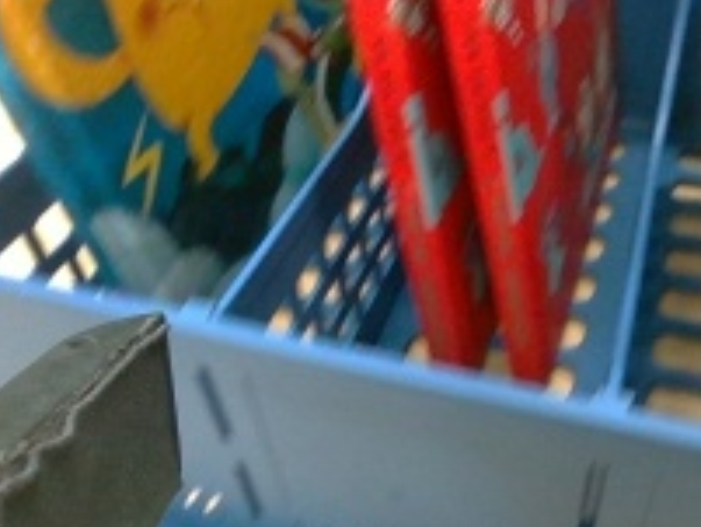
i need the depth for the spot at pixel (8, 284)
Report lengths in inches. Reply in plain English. The spot at pixel (8, 284) appears at a camera distance of 6.6 inches.
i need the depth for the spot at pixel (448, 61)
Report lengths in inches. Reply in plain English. The spot at pixel (448, 61) appears at a camera distance of 7.3 inches.
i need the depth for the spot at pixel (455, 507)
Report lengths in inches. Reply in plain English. The spot at pixel (455, 507) appears at a camera distance of 6.3 inches.
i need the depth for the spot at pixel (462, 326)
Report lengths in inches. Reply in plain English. The spot at pixel (462, 326) appears at a camera distance of 8.8 inches.
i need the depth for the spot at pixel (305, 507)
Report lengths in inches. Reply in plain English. The spot at pixel (305, 507) appears at a camera distance of 7.3 inches.
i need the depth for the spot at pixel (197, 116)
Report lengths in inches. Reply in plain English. The spot at pixel (197, 116) appears at a camera distance of 9.3 inches.
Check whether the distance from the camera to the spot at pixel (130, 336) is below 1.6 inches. Nope.
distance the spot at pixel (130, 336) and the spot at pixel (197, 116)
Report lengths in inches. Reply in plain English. A string stretched from the spot at pixel (130, 336) to the spot at pixel (197, 116) would measure 6.3 inches.
